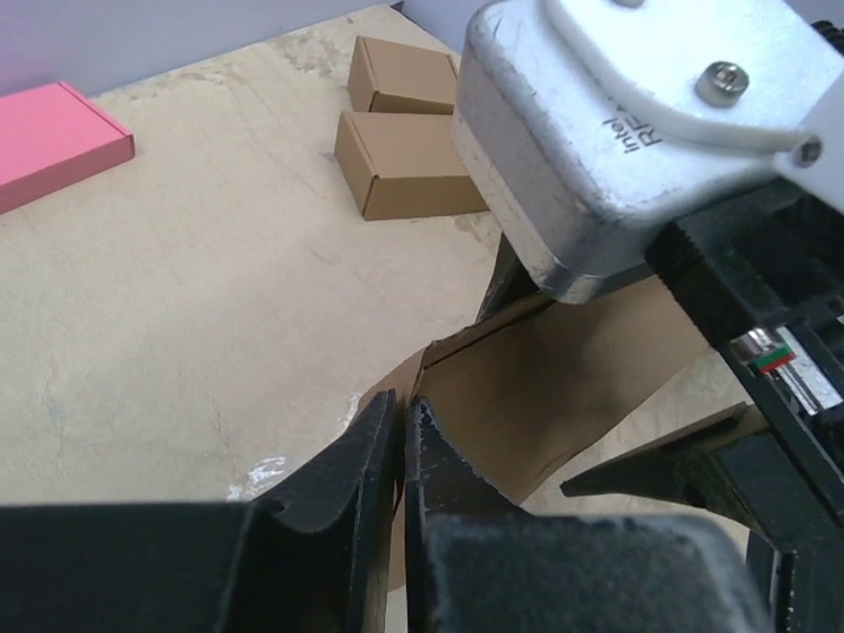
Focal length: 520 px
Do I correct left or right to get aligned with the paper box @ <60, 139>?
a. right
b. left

b. left

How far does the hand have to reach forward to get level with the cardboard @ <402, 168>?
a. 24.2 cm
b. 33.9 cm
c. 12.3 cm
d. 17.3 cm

b. 33.9 cm

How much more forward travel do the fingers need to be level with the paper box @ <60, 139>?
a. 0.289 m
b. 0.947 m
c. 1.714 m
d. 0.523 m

a. 0.289 m

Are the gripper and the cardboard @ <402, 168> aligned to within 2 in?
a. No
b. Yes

a. No

